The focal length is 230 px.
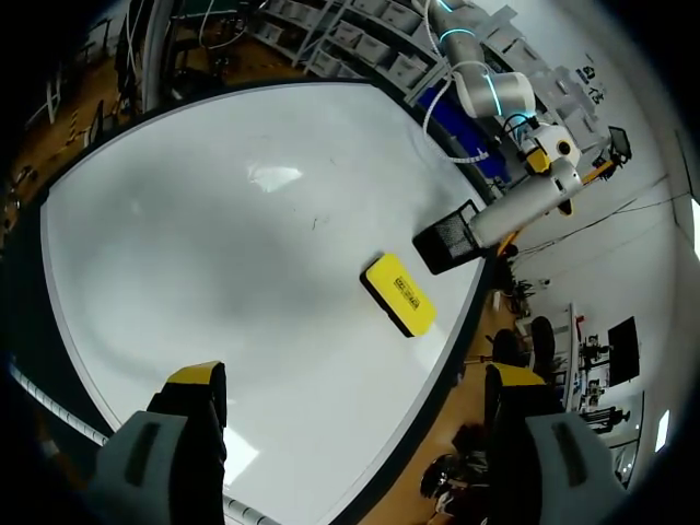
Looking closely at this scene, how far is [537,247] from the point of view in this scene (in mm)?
2008

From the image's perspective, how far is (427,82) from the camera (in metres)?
1.341

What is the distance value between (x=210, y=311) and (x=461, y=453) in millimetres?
1797

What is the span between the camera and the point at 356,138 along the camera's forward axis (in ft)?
1.303

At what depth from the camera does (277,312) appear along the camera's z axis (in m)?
0.222

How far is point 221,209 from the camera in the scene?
0.739ft

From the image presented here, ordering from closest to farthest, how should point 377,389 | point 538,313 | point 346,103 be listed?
1. point 377,389
2. point 346,103
3. point 538,313

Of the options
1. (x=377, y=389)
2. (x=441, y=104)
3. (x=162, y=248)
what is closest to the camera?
(x=162, y=248)

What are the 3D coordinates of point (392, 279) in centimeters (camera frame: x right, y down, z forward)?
(4.4, 1.4, 27.9)

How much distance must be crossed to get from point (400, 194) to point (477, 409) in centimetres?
182.6

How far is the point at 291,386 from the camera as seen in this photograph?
0.658ft

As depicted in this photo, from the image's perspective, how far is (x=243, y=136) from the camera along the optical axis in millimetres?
272

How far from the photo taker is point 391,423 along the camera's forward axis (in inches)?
9.24

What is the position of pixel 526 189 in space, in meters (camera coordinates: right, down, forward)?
(0.214, -0.098, 0.219)

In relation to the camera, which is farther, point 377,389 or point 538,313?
point 538,313

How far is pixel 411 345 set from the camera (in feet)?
0.957

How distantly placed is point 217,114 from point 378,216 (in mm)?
319

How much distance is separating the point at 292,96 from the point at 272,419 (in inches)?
20.64

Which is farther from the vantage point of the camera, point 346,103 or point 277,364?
point 346,103

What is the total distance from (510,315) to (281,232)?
2580 mm

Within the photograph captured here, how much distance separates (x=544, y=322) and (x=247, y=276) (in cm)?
146.1

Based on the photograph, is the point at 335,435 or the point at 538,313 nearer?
the point at 335,435

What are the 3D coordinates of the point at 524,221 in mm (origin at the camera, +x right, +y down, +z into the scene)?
(218, -60, 236)
